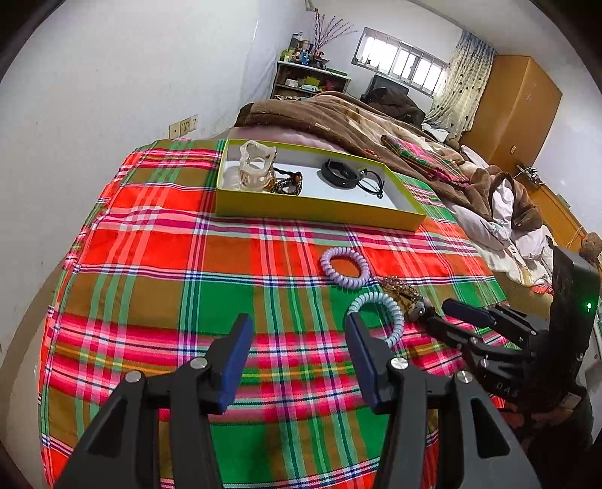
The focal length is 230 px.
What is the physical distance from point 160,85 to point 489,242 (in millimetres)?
1463

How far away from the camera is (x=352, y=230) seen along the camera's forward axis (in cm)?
27.1

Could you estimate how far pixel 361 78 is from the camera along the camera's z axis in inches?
76.36

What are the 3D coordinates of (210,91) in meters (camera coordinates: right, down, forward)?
(-0.526, -1.010, 1.061)

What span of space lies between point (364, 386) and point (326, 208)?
0.665ft

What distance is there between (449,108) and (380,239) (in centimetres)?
279.0

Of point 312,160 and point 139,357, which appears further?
point 312,160

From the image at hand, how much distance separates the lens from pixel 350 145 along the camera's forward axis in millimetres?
527

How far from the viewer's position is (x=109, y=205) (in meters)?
0.200

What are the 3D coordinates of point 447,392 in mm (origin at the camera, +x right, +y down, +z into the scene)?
(55, 49, 62)

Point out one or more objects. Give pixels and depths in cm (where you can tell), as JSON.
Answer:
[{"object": "folded plaid cloth", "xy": [424, 157]}, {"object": "black band", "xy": [339, 174]}, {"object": "yellow-green tray", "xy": [316, 211], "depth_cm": 25.2}, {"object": "black cord bracelet", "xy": [371, 182]}, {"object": "pale blue coil band", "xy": [379, 312]}, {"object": "lilac coil band", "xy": [344, 266]}]

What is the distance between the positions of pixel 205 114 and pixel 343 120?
37.90 inches

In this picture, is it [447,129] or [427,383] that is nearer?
[427,383]

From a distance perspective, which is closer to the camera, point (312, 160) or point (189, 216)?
point (189, 216)

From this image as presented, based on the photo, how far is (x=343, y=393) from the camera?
144 millimetres

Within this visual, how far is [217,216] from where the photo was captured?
0.752 feet

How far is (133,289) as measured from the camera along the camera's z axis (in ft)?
0.491

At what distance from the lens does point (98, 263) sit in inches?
5.99
